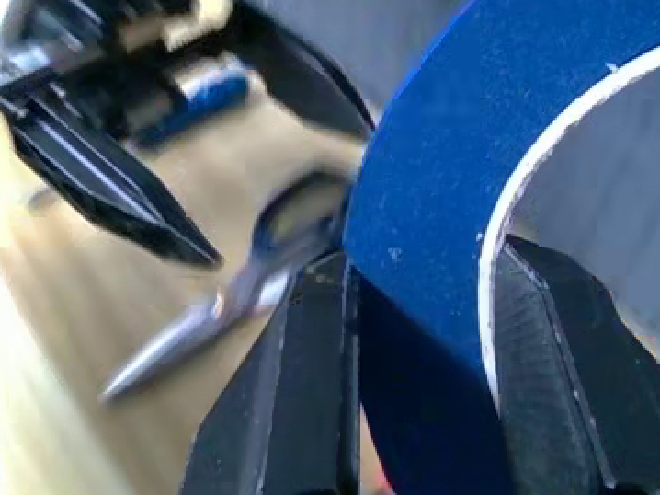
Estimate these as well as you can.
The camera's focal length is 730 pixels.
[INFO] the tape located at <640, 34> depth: 93 millimeters
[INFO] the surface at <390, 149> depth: 98 millimeters
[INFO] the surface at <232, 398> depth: 73 millimeters
